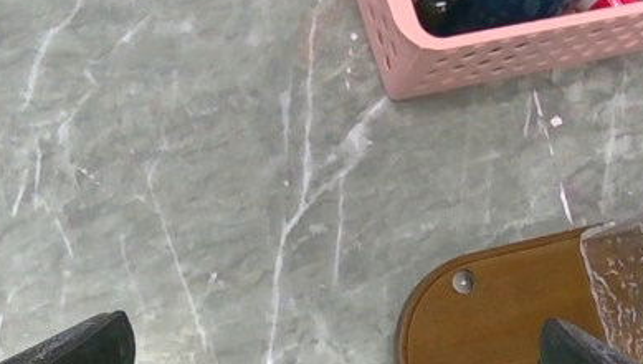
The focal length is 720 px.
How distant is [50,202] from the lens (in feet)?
1.185

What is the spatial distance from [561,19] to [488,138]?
8.9cm

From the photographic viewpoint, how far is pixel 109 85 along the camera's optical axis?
0.383 meters

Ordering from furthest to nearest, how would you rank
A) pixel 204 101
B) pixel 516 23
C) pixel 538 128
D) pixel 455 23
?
pixel 538 128 → pixel 204 101 → pixel 455 23 → pixel 516 23

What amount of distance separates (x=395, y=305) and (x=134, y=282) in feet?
0.438

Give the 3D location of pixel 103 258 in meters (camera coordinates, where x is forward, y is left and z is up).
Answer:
(0.357, 0.107, -0.039)

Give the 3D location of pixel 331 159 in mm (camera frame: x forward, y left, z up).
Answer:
(390, -6, 11)

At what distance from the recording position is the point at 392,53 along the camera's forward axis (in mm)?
368

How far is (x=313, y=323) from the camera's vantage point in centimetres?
36.2

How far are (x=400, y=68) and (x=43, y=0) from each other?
191mm

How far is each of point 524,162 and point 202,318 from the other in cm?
20.0

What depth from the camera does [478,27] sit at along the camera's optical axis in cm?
36.4

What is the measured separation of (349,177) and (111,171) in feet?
0.404

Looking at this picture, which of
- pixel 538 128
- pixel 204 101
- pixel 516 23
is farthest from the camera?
pixel 538 128

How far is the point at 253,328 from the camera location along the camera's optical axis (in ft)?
1.173

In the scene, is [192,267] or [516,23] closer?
[516,23]

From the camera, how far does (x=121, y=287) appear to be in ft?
1.162

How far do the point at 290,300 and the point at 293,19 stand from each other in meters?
0.158

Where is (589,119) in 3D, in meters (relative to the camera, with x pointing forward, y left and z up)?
(0.422, -0.160, 0.037)

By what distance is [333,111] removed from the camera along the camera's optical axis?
0.398 m

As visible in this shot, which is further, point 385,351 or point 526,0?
point 385,351

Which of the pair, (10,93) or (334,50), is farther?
(334,50)

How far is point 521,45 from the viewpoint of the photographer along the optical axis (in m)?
0.361
